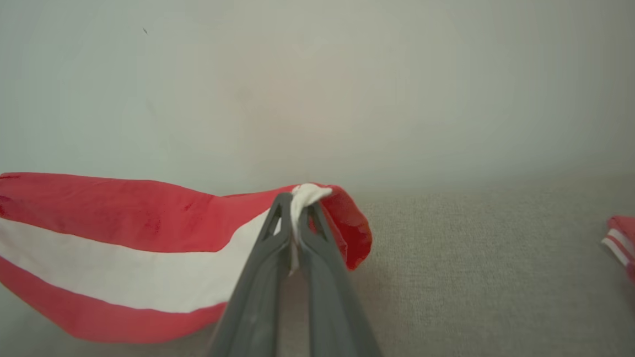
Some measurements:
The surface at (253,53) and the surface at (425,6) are 9.3 inches apart.
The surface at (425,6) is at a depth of 13.1 inches.
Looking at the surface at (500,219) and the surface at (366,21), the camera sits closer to the surface at (500,219).
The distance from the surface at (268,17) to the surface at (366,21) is 5.2 inches.
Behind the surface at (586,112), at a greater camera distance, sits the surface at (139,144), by 8.2 inches.
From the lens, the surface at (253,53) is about 16.0 inches away.
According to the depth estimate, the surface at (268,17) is 14.8 inches from the camera.
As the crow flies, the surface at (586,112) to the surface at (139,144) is 29.8 inches.
